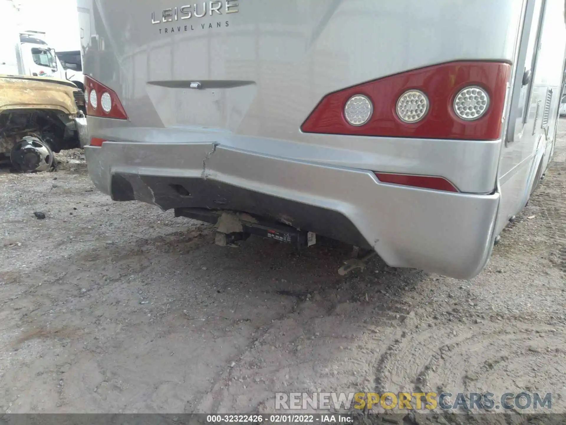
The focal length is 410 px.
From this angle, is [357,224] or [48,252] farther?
[48,252]

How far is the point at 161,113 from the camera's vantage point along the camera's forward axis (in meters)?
2.61

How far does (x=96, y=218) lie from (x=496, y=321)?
424 cm

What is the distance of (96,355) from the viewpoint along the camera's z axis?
2.37m

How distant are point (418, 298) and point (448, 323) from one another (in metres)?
0.34

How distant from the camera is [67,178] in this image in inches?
286

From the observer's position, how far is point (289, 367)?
2287 mm

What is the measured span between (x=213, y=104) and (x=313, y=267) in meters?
1.65

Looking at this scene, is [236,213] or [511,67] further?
[236,213]

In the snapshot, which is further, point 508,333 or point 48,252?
point 48,252

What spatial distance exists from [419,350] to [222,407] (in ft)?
3.97

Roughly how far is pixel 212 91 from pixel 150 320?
5.02 feet

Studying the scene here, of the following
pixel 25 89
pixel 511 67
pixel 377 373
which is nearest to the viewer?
pixel 511 67

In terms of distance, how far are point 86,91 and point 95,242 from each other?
5.27 feet

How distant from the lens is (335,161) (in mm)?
2027

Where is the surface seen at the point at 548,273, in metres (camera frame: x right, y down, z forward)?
(2.32, 0.53, 3.62)

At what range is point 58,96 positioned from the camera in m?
7.94

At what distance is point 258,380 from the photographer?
2.19 meters

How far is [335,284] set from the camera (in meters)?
3.20

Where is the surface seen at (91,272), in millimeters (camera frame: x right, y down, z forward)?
(-1581, 497, 3406)

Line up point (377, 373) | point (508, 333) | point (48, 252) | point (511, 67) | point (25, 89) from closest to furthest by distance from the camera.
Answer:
point (511, 67), point (377, 373), point (508, 333), point (48, 252), point (25, 89)

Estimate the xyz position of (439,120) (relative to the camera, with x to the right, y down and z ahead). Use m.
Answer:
(0.67, -0.39, 1.77)

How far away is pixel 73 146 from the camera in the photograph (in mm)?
8844
